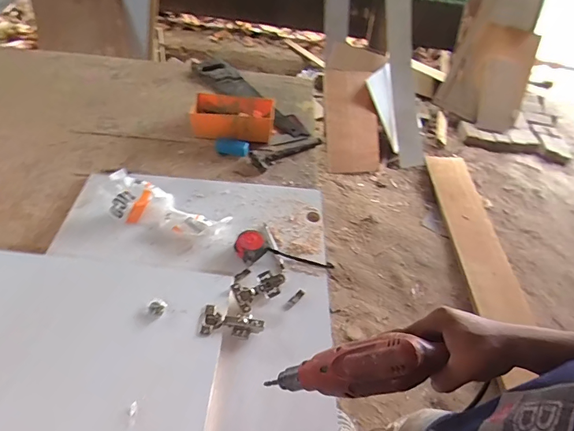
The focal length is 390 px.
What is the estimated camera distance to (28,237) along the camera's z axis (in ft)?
2.853

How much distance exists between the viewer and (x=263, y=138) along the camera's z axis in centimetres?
120.2

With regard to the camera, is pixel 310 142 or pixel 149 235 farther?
pixel 310 142

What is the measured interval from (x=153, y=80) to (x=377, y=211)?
4.735ft

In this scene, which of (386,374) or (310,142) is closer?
(386,374)

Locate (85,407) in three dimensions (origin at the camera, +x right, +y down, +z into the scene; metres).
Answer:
(-0.302, 0.286, 0.583)

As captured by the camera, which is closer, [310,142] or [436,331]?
[436,331]

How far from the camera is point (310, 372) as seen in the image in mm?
499

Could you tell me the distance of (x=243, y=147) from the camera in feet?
3.683

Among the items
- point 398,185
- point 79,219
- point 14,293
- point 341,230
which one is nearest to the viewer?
point 14,293

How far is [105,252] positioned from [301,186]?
0.510 m

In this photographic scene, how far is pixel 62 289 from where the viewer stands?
2.382 ft

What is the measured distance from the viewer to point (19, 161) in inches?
41.11

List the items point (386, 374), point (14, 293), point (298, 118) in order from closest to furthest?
point (386, 374)
point (14, 293)
point (298, 118)

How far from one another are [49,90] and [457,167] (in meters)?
2.359

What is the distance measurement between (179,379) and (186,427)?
0.074 metres

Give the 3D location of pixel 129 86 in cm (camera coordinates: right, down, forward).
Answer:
(-53.9, -44.2, 133.6)

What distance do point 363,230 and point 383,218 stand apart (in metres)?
0.172

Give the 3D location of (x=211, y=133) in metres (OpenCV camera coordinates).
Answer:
(-0.231, -0.249, 1.189)

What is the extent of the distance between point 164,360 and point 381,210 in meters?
1.862

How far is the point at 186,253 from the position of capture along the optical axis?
2.769 ft

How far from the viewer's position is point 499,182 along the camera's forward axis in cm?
262.0

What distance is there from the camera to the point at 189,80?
1.467 meters
